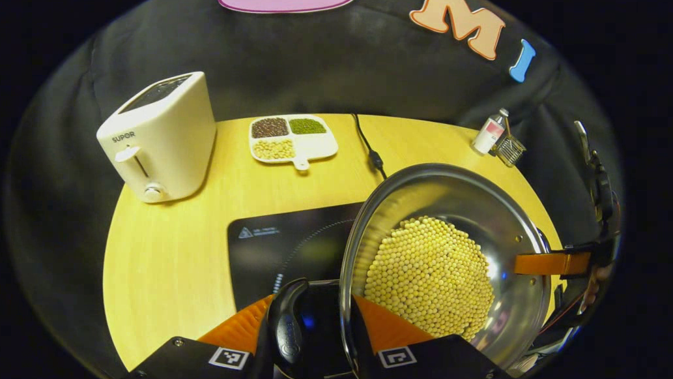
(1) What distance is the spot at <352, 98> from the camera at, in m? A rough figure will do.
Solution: about 0.44m
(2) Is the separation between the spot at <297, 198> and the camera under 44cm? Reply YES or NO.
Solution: YES
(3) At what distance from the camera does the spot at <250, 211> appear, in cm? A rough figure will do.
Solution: about 26cm
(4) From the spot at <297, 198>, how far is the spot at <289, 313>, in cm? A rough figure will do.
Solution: about 21cm
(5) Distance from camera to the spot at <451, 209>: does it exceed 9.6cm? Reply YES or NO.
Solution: YES
